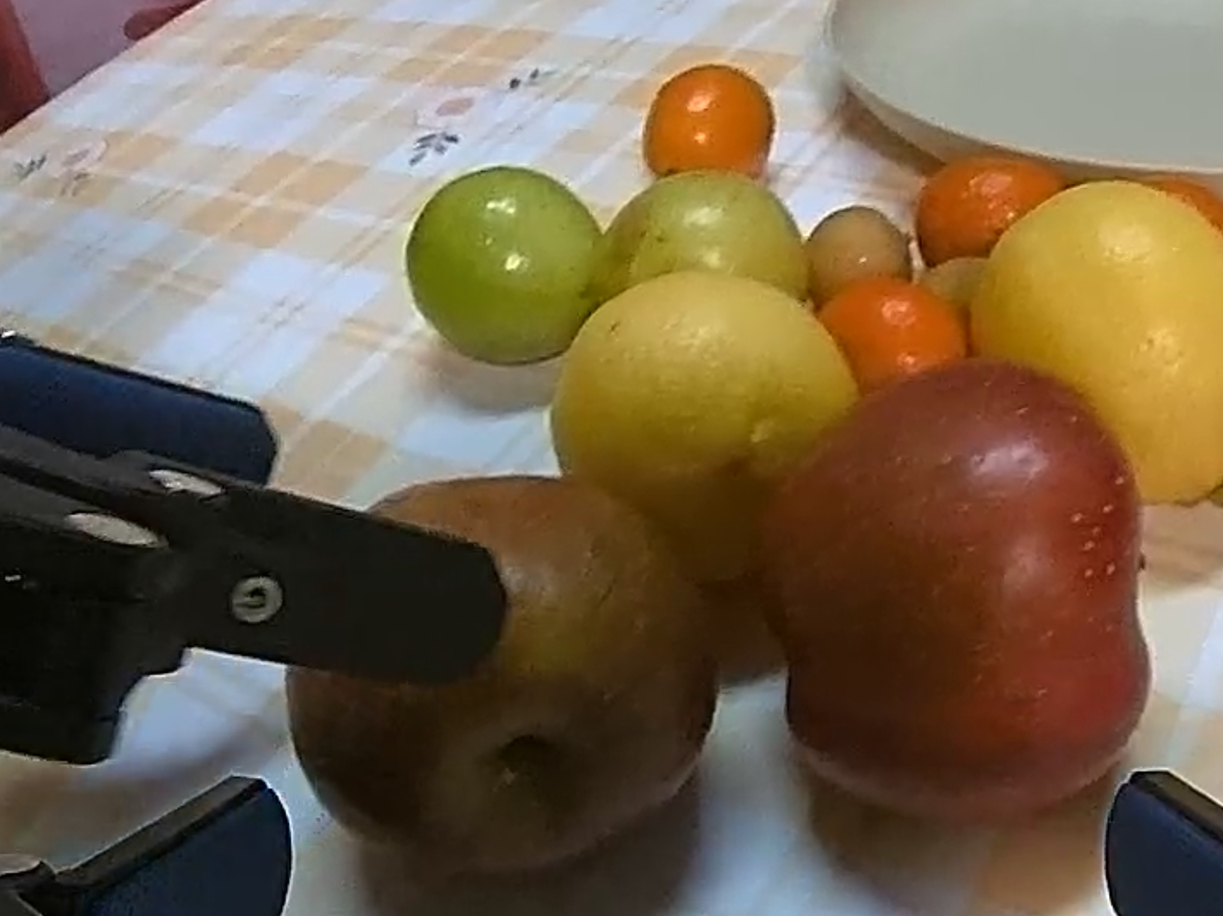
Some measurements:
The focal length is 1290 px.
- If this photo were rotated a quarter turn clockwise, would the red apple located at <951, 543> end up below or above the green fruit located at <502, 247>? Answer in JSON.
- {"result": "below"}
- Rotate this picture by 180°. Which side is the red apple located at <951, 543> on relative to the brownish apple located at <569, 737>, right or left? Answer in JSON.
- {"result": "left"}
- If a level laser beam moves downward across the image from its top, which of the red apple located at <951, 543> or the green fruit located at <502, 247> does it cross first? Answer in JSON.
- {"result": "the green fruit"}
- Adding atmospheric haze in post, where far objects fade toward gray, which of the green fruit located at <502, 247> or the brownish apple located at <569, 737> would fade more toward gray? Answer in JSON.
- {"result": "the green fruit"}
- Dragging both straight at the camera, does the red apple located at <951, 543> reach it after the green fruit located at <502, 247>? Answer in JSON.
- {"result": "no"}
